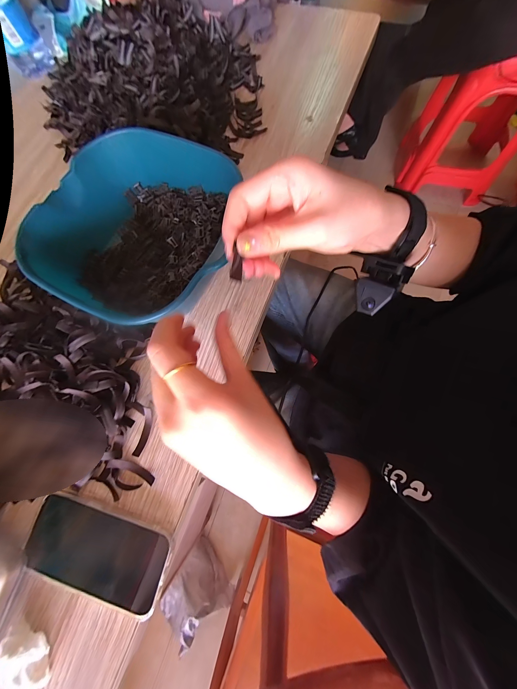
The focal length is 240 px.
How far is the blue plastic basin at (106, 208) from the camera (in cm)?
28.3
